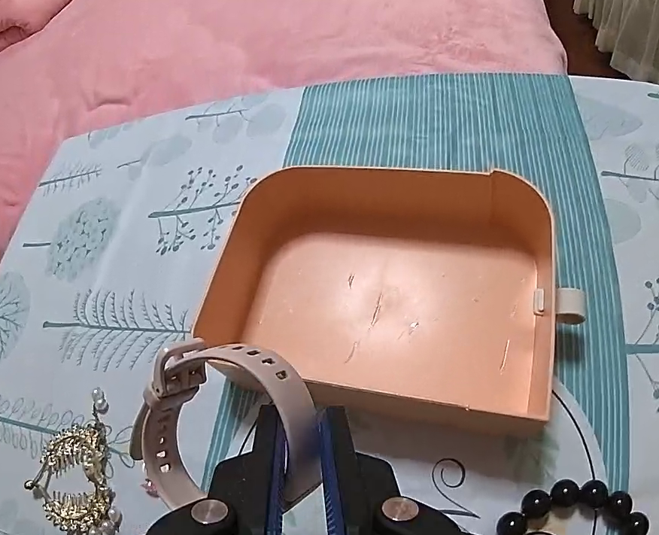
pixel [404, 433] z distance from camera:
23 cm
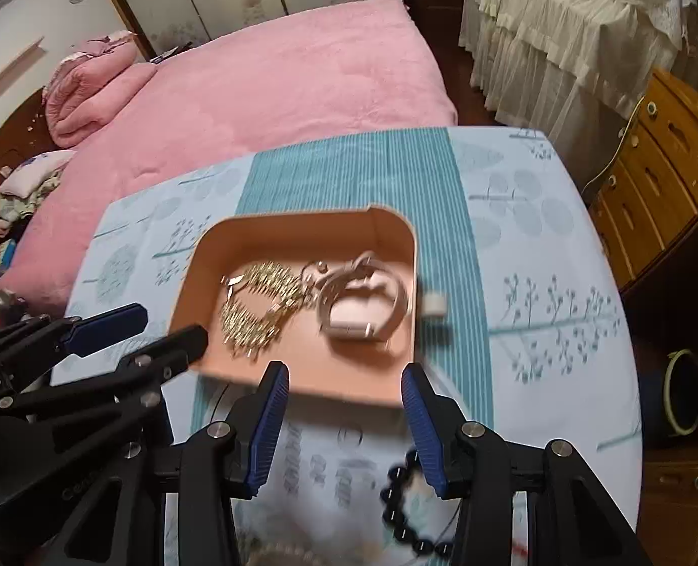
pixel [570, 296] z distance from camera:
21 cm
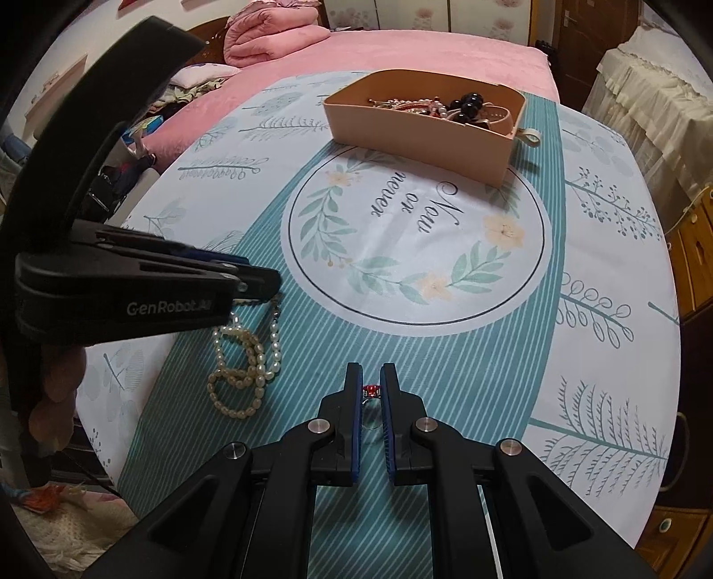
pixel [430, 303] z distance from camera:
16 cm
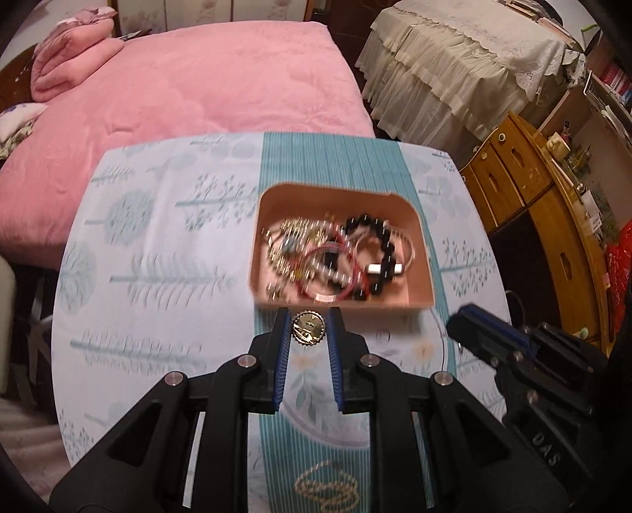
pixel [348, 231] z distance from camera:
27 cm
